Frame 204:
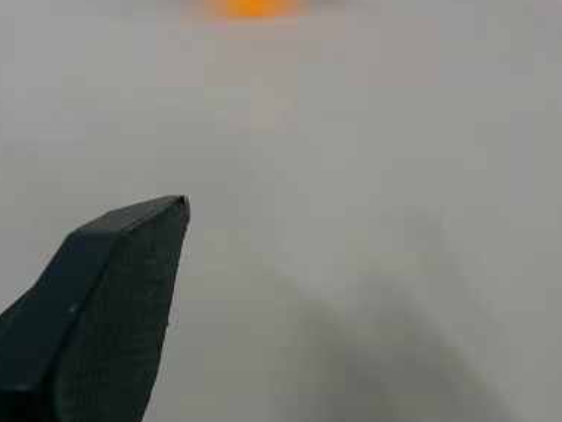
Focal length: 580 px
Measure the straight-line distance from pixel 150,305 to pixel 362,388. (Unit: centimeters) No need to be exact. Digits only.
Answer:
6
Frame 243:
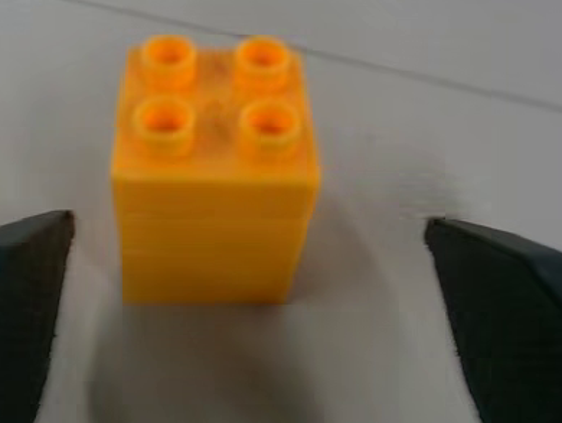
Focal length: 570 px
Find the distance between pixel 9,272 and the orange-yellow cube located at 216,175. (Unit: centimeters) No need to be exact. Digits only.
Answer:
3
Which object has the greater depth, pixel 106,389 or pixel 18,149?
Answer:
pixel 18,149
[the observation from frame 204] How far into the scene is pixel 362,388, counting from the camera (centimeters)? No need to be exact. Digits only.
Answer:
12
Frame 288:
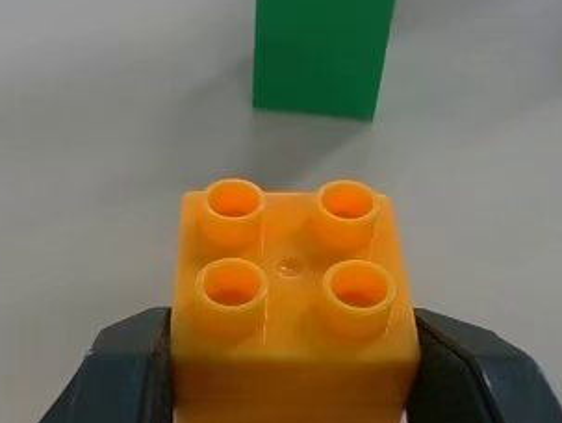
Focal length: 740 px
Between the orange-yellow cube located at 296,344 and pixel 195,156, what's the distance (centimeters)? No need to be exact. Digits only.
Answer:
10
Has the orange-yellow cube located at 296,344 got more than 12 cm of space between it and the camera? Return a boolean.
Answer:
False
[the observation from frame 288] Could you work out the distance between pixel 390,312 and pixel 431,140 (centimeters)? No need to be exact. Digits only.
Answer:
11
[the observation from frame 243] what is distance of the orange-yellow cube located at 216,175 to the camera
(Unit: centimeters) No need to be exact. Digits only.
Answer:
9
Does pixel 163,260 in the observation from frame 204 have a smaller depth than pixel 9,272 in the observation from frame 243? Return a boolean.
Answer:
False
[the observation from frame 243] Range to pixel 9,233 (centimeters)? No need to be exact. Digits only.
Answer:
8
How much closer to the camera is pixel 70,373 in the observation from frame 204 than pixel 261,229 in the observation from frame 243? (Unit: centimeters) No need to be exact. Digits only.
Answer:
3
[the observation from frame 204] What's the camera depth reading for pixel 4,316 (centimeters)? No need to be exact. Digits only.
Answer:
7
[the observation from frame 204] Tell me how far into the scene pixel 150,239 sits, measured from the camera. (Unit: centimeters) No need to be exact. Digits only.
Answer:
9
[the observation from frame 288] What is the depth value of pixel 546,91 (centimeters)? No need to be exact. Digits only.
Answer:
21
